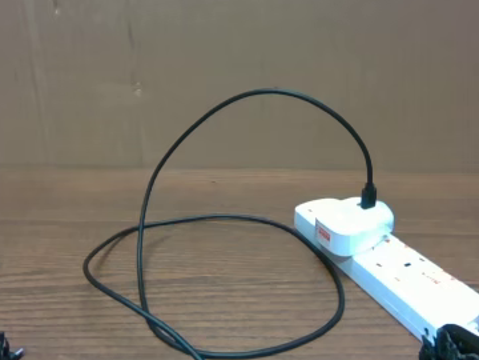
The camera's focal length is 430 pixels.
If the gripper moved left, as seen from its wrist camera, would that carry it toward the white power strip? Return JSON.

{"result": "no"}

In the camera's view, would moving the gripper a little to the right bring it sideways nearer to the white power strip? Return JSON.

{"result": "yes"}

